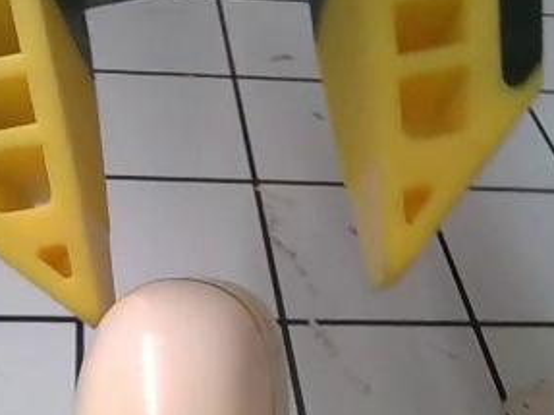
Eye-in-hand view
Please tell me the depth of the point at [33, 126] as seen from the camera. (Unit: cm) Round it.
Around 11 cm
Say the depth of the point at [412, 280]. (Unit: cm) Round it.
Around 42 cm
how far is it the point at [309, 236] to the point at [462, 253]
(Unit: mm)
Around 85 mm
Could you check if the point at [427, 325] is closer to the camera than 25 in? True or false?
True
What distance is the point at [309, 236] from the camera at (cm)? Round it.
Around 43 cm
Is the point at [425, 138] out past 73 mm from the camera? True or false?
True
